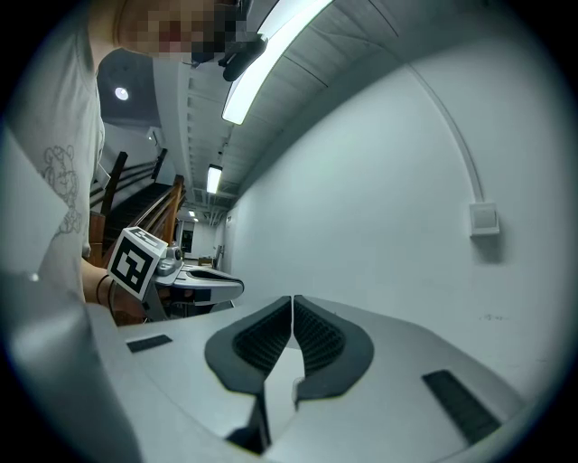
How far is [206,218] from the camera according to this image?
3.999 meters

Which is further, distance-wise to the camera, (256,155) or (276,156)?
(256,155)

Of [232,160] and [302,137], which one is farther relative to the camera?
[232,160]

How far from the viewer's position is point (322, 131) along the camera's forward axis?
80.7 centimetres

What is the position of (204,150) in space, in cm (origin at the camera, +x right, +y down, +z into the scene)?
(-133.4, -123.2, 177.1)

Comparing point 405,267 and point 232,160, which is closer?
point 405,267

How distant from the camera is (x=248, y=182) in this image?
2.280 m

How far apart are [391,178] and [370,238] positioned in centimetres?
24.5

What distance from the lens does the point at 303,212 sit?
86.2 cm

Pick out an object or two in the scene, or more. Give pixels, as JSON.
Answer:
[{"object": "small wall box", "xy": [483, 219]}]

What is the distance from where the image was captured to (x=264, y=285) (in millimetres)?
1189

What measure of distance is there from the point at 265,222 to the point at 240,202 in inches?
56.34

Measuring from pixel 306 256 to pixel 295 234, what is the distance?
0.593ft

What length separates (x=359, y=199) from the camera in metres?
0.546

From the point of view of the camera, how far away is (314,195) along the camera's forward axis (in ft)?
2.626

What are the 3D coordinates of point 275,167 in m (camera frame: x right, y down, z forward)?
(-0.155, -0.660, 1.394)

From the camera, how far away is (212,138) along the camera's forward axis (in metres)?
1.534

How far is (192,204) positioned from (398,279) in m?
4.584
